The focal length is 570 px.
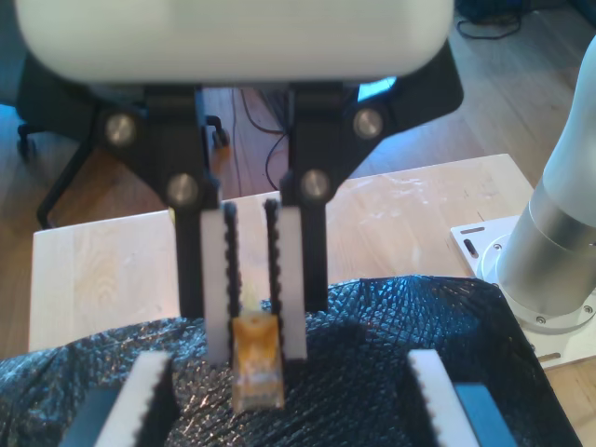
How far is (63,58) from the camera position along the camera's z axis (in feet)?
0.341

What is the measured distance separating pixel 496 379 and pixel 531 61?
6.583 ft

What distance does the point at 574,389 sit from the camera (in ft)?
1.793

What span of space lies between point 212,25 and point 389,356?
40.4 centimetres

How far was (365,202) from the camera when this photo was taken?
69.4 centimetres

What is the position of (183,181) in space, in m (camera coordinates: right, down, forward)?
(-0.027, -0.011, 0.132)

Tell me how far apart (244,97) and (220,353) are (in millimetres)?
1956

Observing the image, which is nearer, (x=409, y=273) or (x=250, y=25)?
(x=250, y=25)

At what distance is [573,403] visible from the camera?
0.538 m

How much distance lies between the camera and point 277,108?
6.293 feet

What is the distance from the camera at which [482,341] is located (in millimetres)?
486

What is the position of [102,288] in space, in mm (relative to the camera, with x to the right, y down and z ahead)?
(-210, 65, 612)

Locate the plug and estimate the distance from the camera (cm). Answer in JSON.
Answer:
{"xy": [256, 372], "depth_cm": 12.3}

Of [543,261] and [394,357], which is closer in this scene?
[394,357]

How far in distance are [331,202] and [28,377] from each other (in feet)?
1.245

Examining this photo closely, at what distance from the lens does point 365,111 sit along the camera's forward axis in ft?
0.439

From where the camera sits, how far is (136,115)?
0.423 feet

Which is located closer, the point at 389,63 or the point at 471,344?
the point at 389,63
